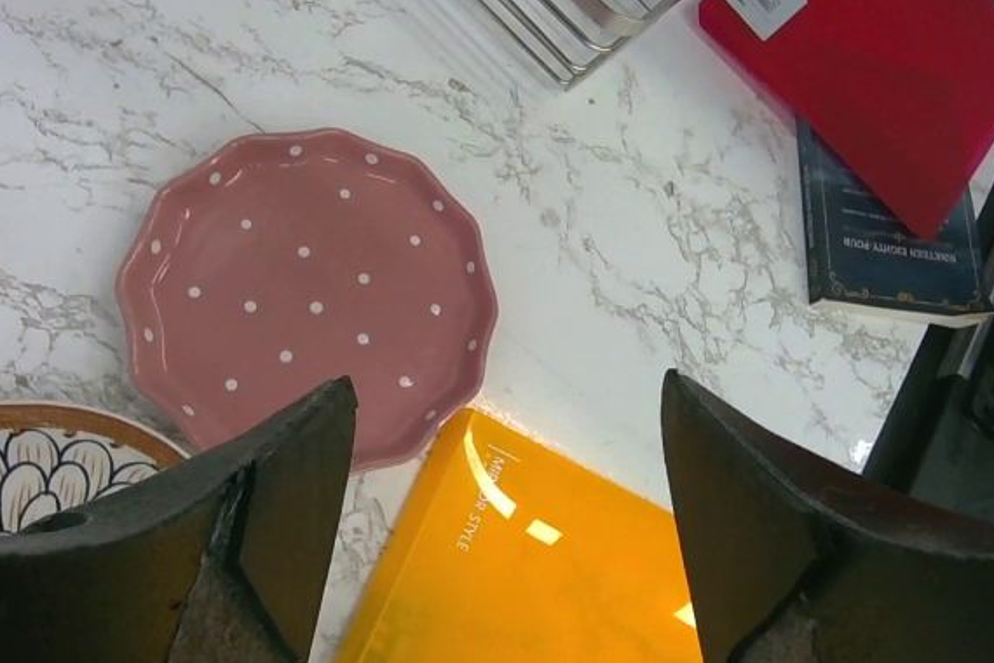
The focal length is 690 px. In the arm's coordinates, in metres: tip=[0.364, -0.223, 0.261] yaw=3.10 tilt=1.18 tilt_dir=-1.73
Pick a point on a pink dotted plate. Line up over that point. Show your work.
Pink dotted plate: at (306, 259)
Spot straight below the gripper: (396, 459)
Offset right in the image: about -0.055 m
Offset up in the image: about 0.111 m
Image right, in the arm's axes = (cos(yaw), sin(yaw)) = (cos(3.10), sin(3.10)) = (-0.999, 0.042)
Image up, in the arm's axes = (-sin(yaw), cos(yaw)) = (-0.042, -0.999)
Move = offset right * image right + offset up * image up = -0.055 * (-0.999, 0.042) + 0.111 * (-0.042, -0.999) = (0.050, -0.113) m
New position = tip + move = (0.364, -0.223) + (0.050, -0.113) = (0.414, -0.336) m
Distance to move = sqrt(0.050^2 + (-0.113)^2) = 0.124 m
Lined up before moving (within 0.02 m)? 0.124 >= 0.02, so no
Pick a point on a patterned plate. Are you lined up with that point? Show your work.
Patterned plate: at (23, 461)
Spot straight below the gripper: (396, 459)
Offset right in the image: about -0.173 m
Offset up in the image: about -0.003 m
Image right, in the arm's axes = (cos(yaw), sin(yaw)) = (cos(3.10), sin(3.10)) = (-0.999, 0.042)
Image up, in the arm's axes = (-sin(yaw), cos(yaw)) = (-0.042, -0.999)
Move = offset right * image right + offset up * image up = -0.173 * (-0.999, 0.042) + (-0.003) * (-0.042, -0.999) = (0.173, -0.004) m
New position = tip + move = (0.364, -0.223) + (0.173, -0.004) = (0.537, -0.227) m
Distance to move = sqrt(0.173^2 + (-0.004)^2) = 0.173 m
Lined up (within 0.02 m)? 0.173 >= 0.02, so no
